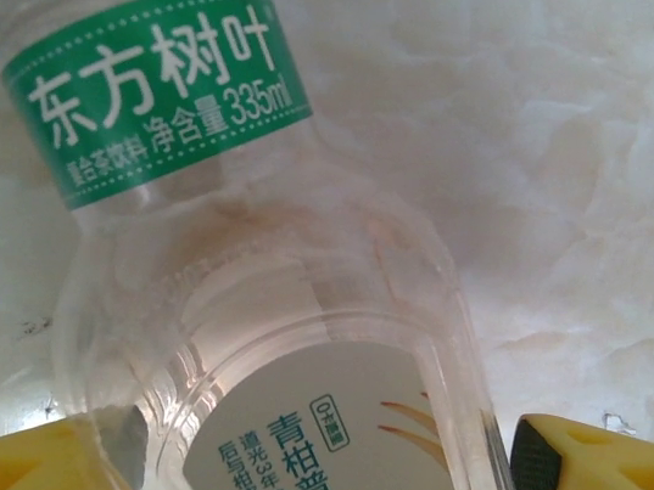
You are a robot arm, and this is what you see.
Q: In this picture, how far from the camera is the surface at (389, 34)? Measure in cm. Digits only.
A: 11.1
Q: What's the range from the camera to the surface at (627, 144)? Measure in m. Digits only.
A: 0.134
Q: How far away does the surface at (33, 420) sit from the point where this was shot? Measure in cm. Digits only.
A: 10.6
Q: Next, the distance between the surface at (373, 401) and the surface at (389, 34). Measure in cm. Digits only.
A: 8.2
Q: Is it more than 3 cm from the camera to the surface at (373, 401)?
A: Yes
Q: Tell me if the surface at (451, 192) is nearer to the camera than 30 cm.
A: Yes
